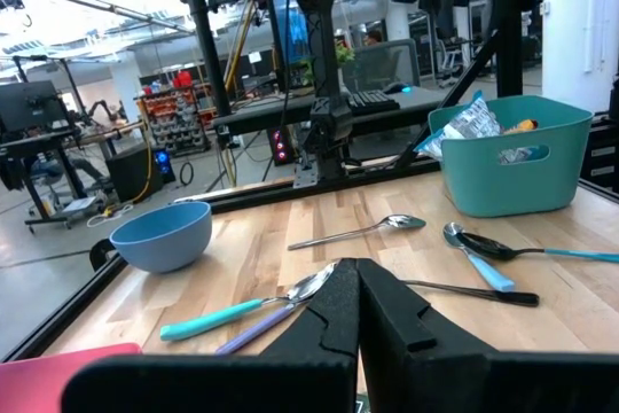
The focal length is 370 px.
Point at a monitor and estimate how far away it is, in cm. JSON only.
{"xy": [30, 107], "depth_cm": 305.8}
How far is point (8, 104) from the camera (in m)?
2.905
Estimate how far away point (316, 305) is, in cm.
7.6
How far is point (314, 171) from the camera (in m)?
0.791
